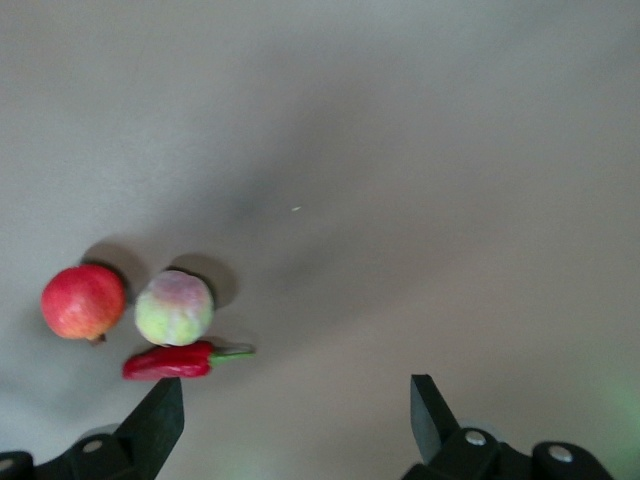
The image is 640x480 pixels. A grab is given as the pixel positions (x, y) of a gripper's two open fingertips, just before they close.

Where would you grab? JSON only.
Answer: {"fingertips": [[137, 287], [215, 326]]}

